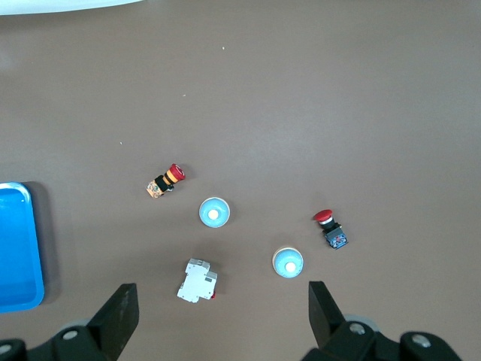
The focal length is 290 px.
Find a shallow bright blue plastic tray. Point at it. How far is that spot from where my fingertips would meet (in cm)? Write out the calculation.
Where the fingertips would meet: pixel (223, 287), depth ≈ 16.4 cm
Shallow bright blue plastic tray: pixel (22, 291), depth ≈ 61.4 cm
Ahead = object depth - fingertip depth = 61.4 - 16.4 = 45.0 cm
Right of the fingertips ≈ -45.6 cm
Down from the fingertips ≈ 17.4 cm
Straight-line distance = sqrt(ahead^2 + right^2 + down^2) = sqrt(45.0^2 + (-45.6)^2 + 17.4^2) = 66.4 cm
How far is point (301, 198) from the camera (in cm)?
62.1
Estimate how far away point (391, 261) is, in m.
0.628
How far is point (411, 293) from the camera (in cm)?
63.1
